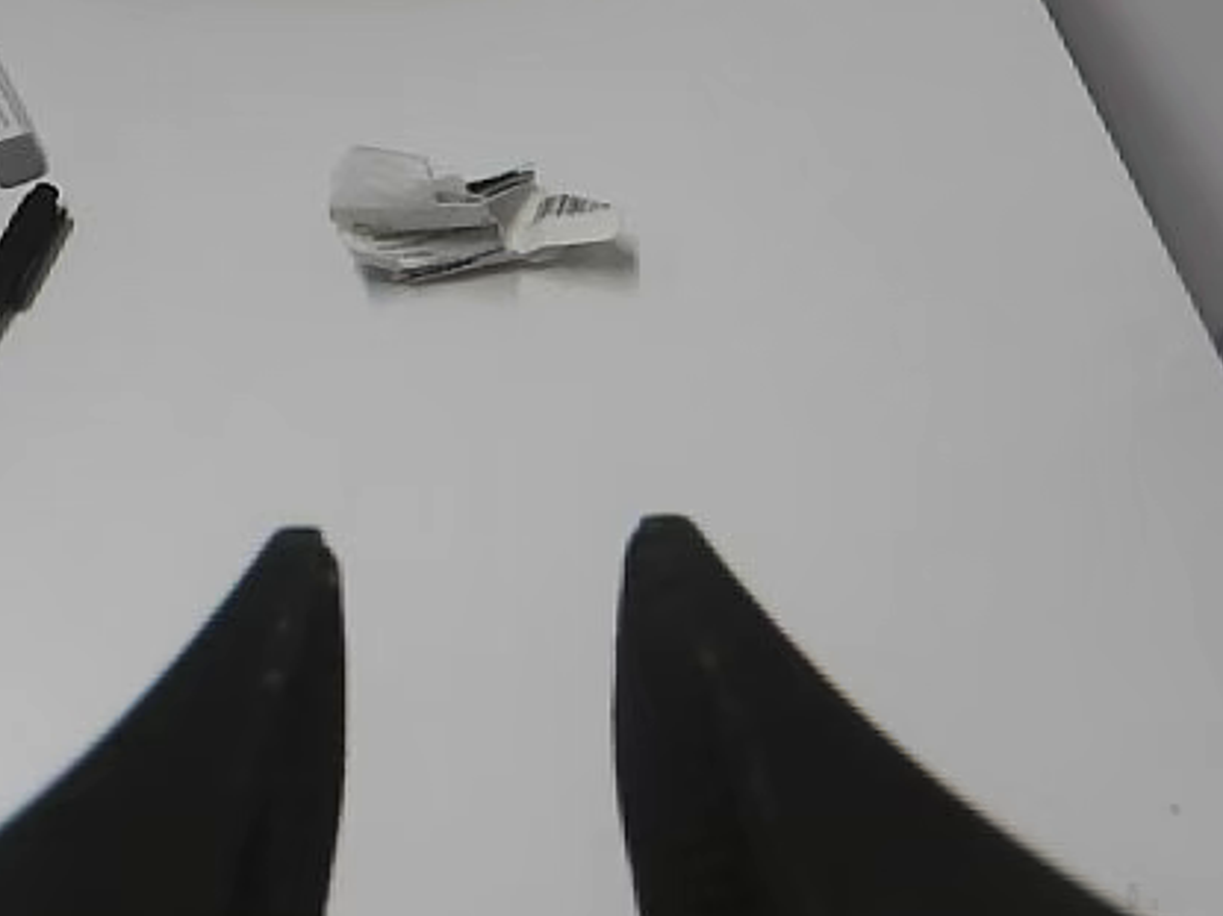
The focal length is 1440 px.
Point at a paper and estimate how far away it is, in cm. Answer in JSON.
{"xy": [416, 222], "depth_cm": 41.5}
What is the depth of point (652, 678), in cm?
10.3
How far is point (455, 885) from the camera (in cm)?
31.5
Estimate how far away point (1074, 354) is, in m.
0.41
